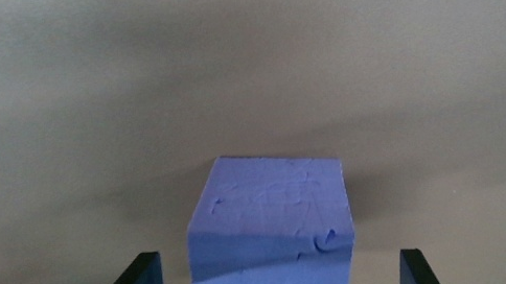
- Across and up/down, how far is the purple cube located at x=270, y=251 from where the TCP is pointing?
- left by 0.3 cm; up by 1.1 cm
